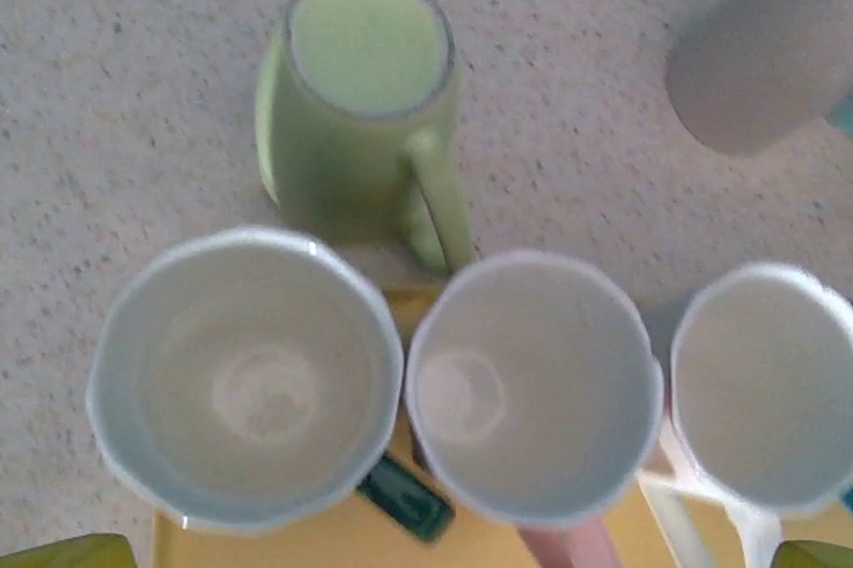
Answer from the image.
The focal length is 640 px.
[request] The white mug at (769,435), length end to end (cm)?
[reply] approximately 11.5 cm
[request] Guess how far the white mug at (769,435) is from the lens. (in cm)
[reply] approximately 23.6 cm
